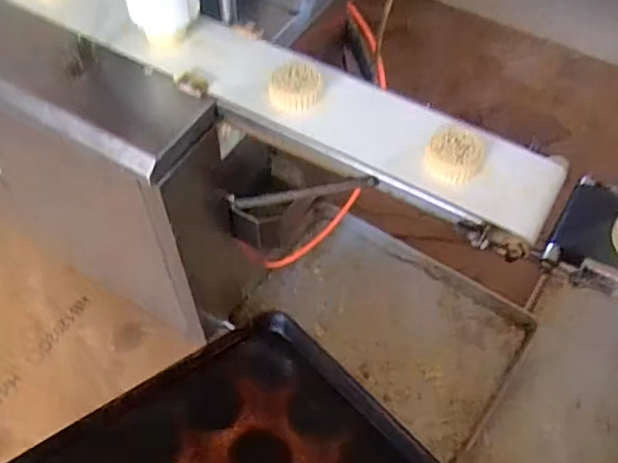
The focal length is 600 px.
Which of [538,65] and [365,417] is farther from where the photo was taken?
[538,65]

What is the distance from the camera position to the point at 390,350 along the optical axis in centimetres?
131.4

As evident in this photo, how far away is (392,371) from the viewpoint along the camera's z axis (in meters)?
1.283

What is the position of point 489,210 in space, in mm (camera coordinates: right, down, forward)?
(219, -26, 729)

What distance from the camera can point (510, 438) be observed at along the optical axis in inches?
47.97

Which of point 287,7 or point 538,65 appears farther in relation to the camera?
point 538,65

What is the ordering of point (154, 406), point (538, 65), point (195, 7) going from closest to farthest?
point (154, 406)
point (195, 7)
point (538, 65)

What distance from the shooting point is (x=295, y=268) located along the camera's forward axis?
146.7cm

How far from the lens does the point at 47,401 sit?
1.282m

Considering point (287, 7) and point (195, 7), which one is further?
point (287, 7)

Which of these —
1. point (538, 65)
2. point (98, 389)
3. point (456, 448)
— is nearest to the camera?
point (456, 448)

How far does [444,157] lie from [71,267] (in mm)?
1027

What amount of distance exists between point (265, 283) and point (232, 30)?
69.2cm

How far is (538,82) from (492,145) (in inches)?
49.90

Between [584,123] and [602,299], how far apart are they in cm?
74.6

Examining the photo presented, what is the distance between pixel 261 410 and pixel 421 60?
146.2 centimetres

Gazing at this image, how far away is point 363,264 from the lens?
146.7 cm

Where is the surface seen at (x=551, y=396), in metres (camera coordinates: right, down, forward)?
(0.508, 0.345, 1.257)

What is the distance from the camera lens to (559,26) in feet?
8.181

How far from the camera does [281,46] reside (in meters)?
0.901

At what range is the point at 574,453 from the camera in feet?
3.978

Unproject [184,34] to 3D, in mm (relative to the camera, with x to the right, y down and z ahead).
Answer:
(-185, -293, 893)

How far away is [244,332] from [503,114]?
4.187 ft
